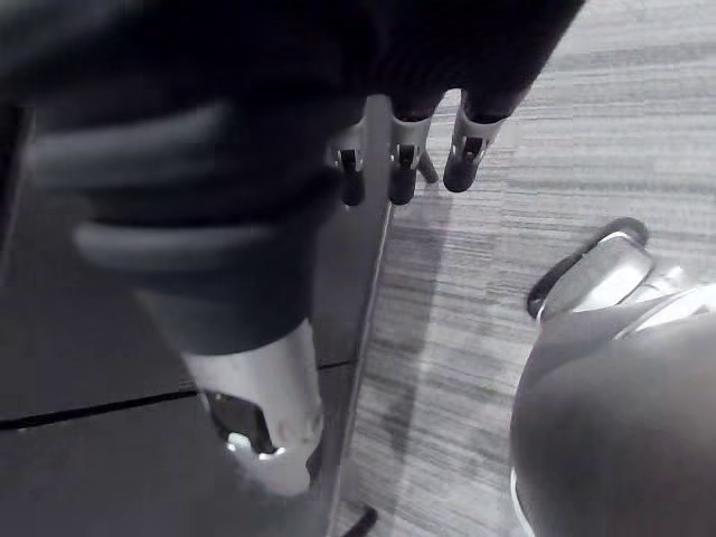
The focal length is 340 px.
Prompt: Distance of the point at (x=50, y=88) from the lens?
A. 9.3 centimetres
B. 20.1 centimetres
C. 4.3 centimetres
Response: C

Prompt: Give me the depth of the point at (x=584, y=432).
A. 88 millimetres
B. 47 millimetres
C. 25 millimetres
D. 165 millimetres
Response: D

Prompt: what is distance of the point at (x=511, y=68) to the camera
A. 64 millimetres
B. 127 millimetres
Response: A

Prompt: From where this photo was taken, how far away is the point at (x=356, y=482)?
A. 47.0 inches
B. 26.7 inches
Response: B

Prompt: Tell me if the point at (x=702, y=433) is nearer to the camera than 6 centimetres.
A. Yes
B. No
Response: B

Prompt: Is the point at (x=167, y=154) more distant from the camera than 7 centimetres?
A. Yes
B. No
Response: B

